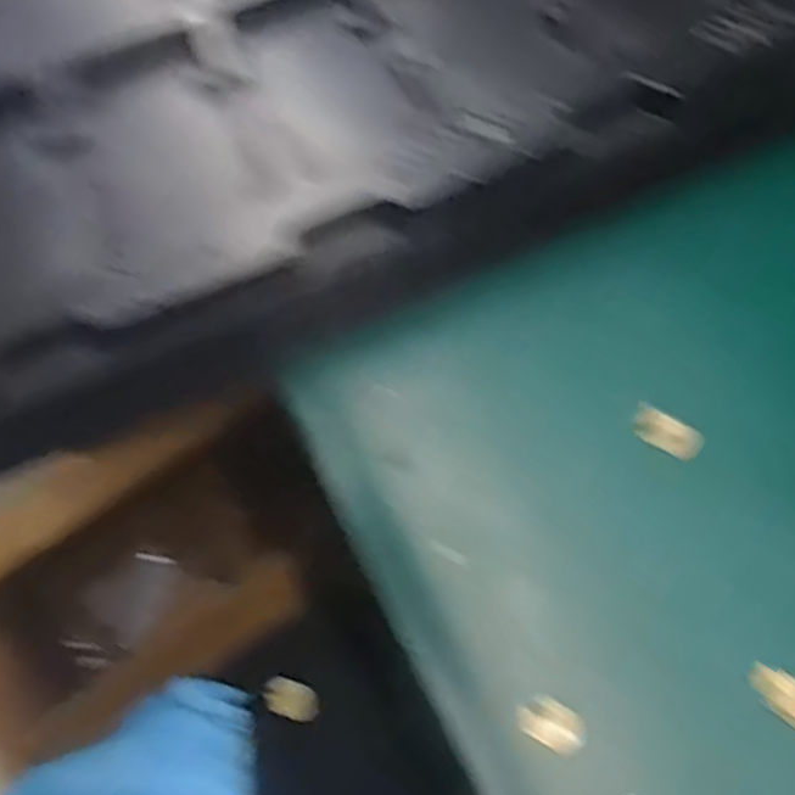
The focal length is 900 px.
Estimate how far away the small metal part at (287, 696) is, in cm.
55.5
